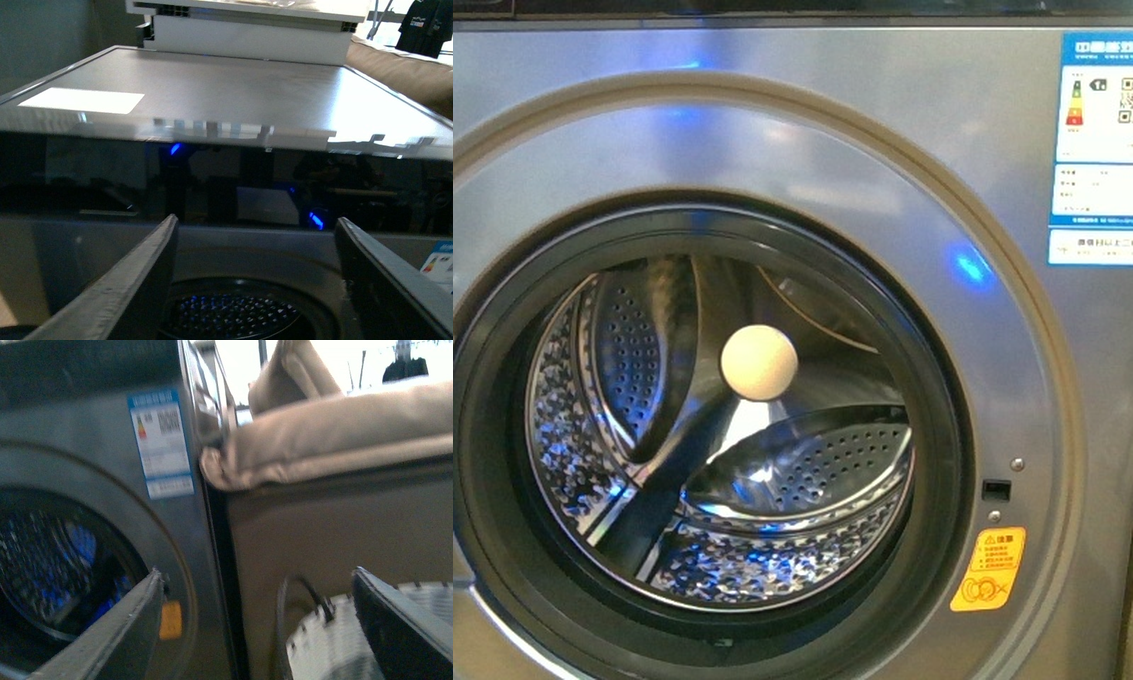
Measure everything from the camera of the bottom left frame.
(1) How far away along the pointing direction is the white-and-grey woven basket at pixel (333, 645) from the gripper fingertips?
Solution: around 7.5 in
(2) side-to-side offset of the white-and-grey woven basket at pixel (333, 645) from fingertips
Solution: right by 5.9 in
